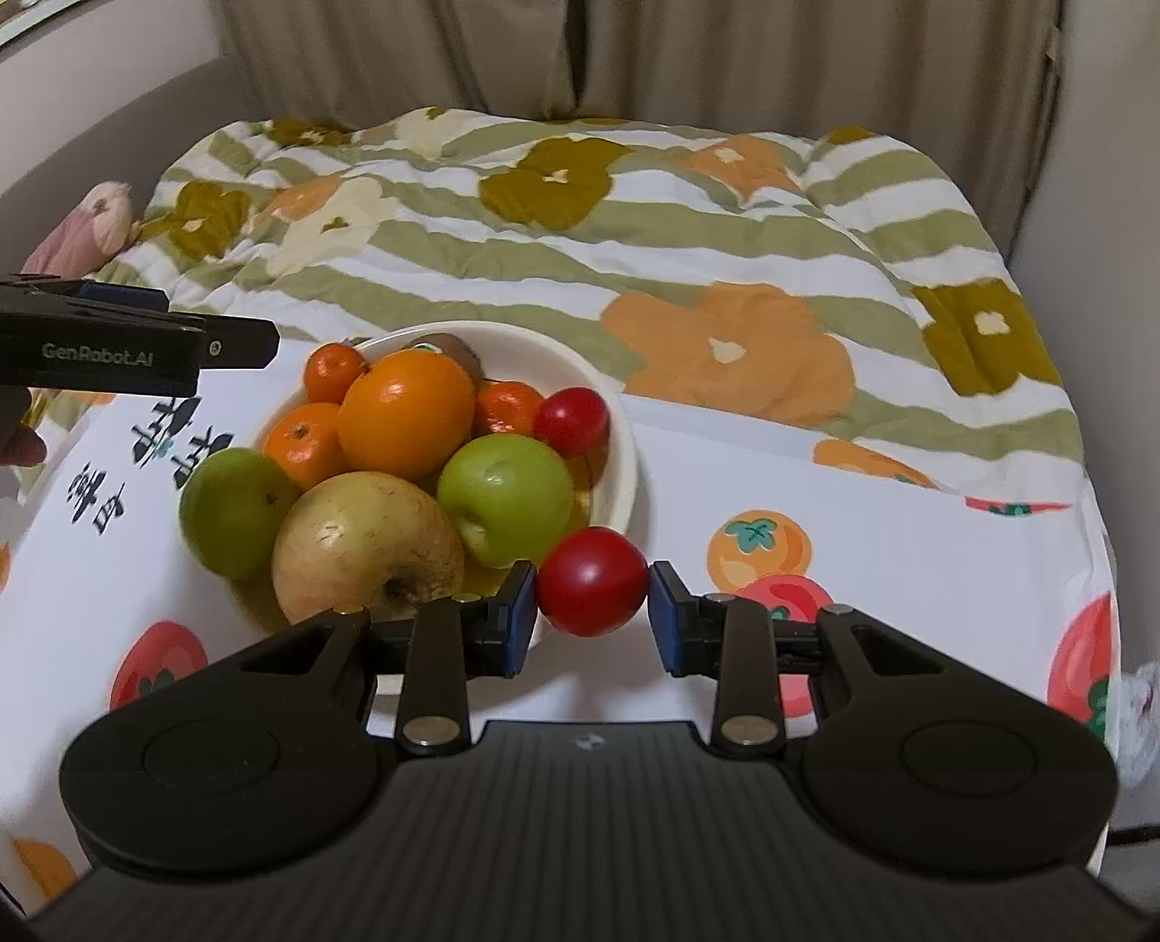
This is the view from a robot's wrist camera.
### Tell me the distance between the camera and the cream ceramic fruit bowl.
It's 276 millimeters away.

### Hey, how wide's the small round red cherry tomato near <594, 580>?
roughly 29 millimeters

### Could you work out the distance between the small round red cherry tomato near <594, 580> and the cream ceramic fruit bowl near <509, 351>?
They're about 174 millimeters apart.

